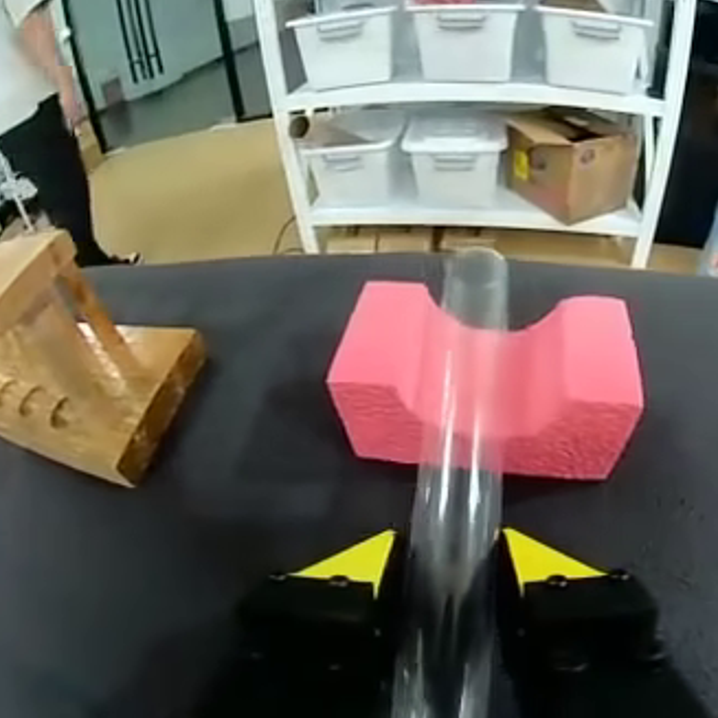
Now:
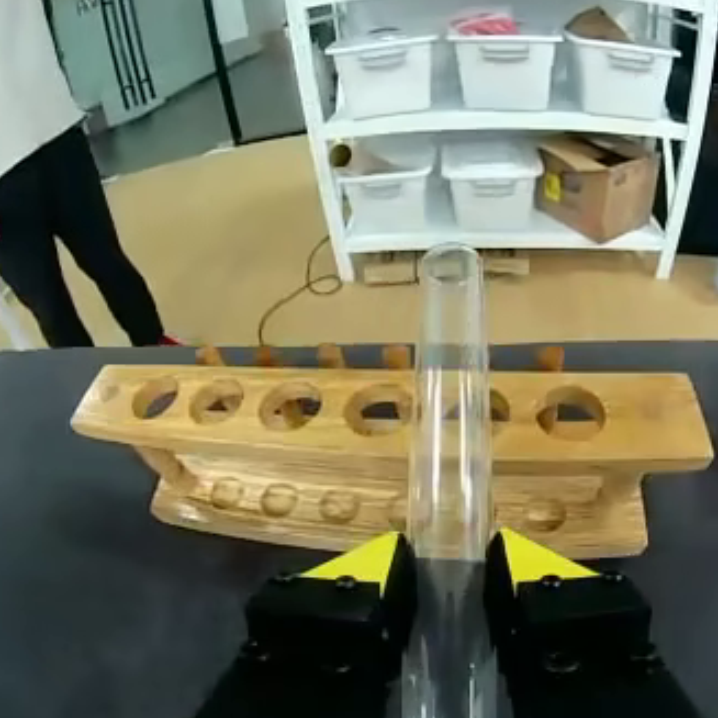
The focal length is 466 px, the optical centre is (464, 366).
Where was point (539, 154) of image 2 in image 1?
[505, 130]
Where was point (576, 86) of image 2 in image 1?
[540, 57]
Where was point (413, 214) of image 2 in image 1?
[376, 188]
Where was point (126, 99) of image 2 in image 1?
[134, 73]
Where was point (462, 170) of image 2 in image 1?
[422, 143]
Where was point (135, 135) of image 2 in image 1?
[146, 109]
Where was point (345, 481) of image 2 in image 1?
out of view
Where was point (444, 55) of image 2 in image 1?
[404, 26]
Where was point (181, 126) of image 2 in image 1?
[190, 101]
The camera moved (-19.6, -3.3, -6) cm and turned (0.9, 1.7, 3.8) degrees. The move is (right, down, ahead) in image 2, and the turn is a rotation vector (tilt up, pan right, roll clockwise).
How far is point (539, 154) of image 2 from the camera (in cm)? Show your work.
In image 1: (505, 130)
Lens distortion: too large to triangulate
Depth by eye ≈ 137.8 cm
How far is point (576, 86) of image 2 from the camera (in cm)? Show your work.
In image 1: (540, 57)
Lens distortion: too large to triangulate
Depth by eye ≈ 114.3 cm
